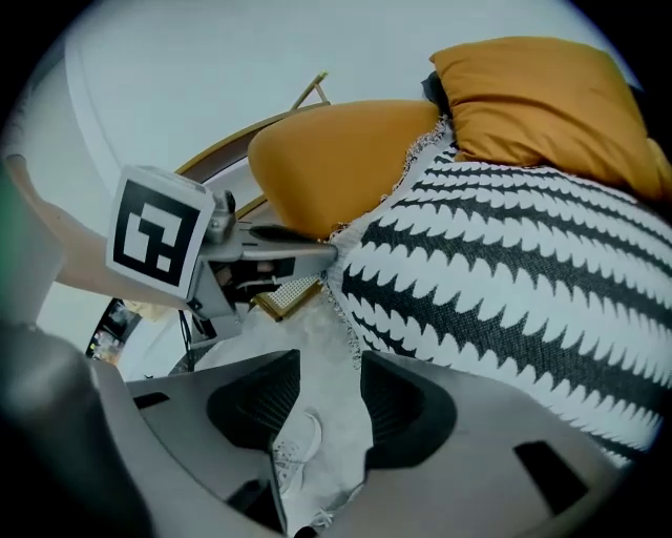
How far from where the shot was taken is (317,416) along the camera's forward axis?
1.270 ft

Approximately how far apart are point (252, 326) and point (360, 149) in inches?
34.80

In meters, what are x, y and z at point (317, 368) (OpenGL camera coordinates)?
(-0.059, -0.330, -0.504)

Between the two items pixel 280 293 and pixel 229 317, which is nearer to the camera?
pixel 229 317

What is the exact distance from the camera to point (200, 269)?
88mm

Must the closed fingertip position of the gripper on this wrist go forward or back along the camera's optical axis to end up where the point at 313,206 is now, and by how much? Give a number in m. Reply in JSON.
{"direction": "forward", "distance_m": 0.085}

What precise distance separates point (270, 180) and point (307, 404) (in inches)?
23.36

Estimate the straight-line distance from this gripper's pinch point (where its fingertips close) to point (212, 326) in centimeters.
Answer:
9.8

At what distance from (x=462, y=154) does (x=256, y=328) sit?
0.996 m

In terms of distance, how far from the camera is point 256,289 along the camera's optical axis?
0.144 m

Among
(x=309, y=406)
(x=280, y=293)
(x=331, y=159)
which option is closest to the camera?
(x=331, y=159)

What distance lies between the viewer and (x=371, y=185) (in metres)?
0.217

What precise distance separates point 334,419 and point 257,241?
51.8 cm

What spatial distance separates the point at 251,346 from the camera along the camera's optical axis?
0.677 metres

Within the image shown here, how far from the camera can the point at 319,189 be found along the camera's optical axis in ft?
0.607

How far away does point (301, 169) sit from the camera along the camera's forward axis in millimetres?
169

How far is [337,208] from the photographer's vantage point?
20.2cm

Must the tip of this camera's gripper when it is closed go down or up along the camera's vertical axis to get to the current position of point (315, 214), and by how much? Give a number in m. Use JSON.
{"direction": "up", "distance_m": 0.128}

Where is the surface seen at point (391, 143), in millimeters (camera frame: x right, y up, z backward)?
(95, 218, -216)

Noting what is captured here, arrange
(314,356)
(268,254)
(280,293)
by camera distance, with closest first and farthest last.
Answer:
(268,254)
(314,356)
(280,293)

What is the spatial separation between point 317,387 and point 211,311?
0.495m

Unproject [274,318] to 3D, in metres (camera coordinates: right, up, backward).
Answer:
(-0.285, -0.218, -0.716)

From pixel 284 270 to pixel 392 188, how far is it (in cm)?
22.2

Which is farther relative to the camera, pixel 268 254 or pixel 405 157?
pixel 405 157

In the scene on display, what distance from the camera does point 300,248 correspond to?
13.9 centimetres

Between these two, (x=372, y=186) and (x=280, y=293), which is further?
(x=280, y=293)

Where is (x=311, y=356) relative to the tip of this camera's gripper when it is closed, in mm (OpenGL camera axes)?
(-78, -255, -438)
